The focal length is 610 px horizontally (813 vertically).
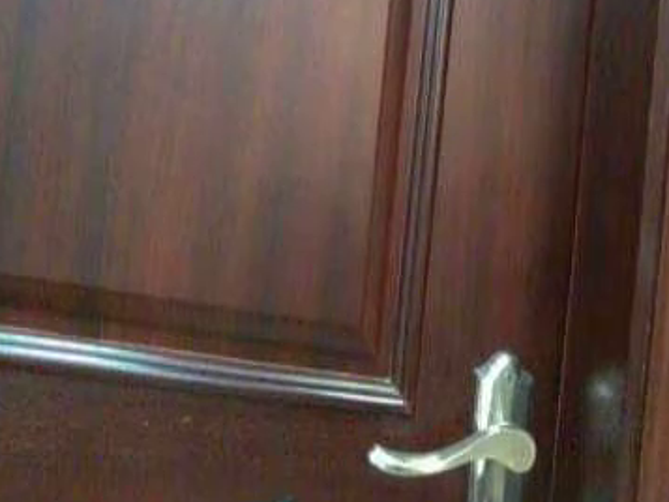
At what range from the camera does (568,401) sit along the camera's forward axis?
426mm

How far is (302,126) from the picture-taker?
1.473ft

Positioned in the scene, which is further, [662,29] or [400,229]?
[400,229]

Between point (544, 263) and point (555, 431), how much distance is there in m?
0.097

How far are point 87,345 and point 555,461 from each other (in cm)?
33.9

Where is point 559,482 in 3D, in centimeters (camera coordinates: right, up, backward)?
(16.6, -12.8, -42.4)

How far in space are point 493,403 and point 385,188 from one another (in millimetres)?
143

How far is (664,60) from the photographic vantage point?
36.9 centimetres

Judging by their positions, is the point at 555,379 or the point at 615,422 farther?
the point at 555,379

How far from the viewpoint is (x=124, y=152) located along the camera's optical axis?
1.451 feet

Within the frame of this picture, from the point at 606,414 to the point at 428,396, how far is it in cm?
12.7

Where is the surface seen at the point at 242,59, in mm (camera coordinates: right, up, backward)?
(-62, 101, -449)

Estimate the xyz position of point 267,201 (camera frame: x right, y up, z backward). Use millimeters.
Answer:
(-46, 26, -446)

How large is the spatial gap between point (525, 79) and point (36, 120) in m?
0.345

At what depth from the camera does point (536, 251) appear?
451mm

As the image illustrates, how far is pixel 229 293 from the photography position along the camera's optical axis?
0.442 metres

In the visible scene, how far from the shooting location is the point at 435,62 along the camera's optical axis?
0.455 m

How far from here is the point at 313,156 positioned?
449 millimetres

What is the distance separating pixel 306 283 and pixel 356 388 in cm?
6.8

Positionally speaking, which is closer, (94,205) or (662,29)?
(662,29)

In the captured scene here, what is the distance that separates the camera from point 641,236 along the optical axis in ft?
1.207
